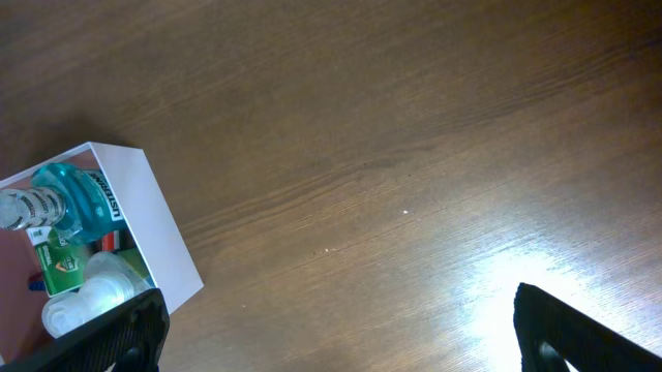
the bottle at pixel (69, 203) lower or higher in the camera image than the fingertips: higher
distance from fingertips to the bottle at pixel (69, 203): 29.4 cm
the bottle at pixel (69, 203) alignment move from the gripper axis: left: 22.4 cm, down: 6.2 cm
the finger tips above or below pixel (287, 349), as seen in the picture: above
